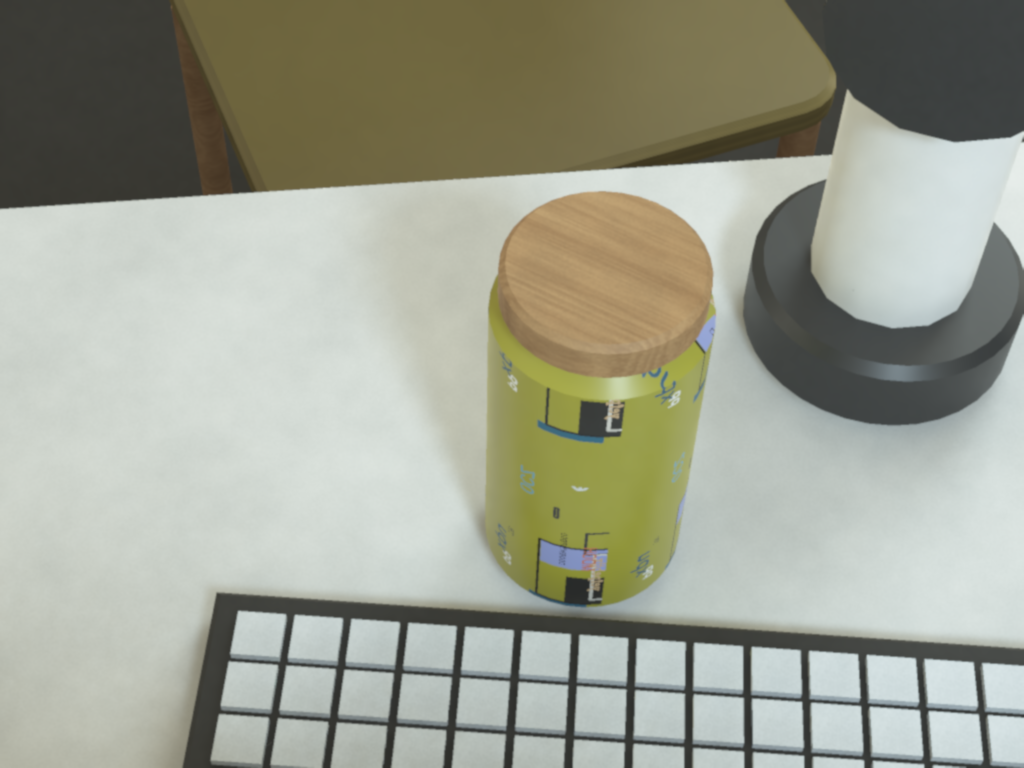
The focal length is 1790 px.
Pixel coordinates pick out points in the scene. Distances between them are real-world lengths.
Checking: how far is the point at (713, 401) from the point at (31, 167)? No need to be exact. I'd say 136 centimetres.
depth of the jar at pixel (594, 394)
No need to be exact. It's about 52 centimetres away.
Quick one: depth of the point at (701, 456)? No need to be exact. 66 centimetres or so.
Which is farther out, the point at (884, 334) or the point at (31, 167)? the point at (31, 167)
